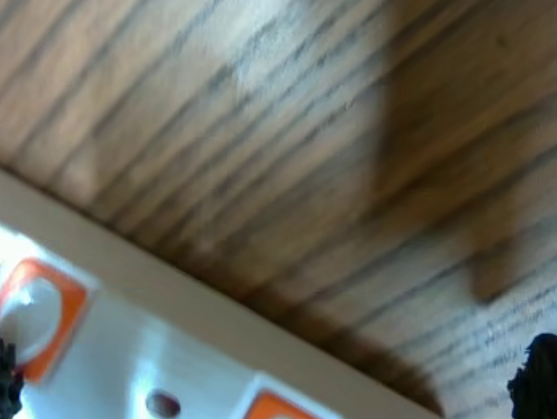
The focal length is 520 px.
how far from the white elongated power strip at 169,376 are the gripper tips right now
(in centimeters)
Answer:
about 2.1 cm
